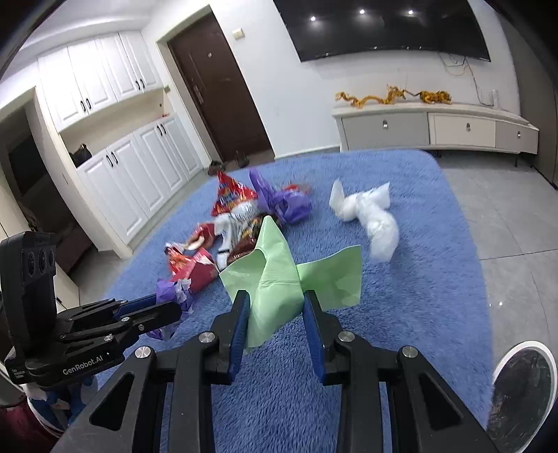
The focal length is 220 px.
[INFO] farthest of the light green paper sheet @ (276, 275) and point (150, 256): point (150, 256)
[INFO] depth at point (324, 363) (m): 0.069
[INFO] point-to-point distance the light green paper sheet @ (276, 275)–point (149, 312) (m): 0.107
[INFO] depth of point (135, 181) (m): 1.639
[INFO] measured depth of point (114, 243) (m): 1.477
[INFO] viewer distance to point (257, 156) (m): 2.321
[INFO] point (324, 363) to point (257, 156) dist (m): 2.490
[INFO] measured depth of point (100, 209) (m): 1.321
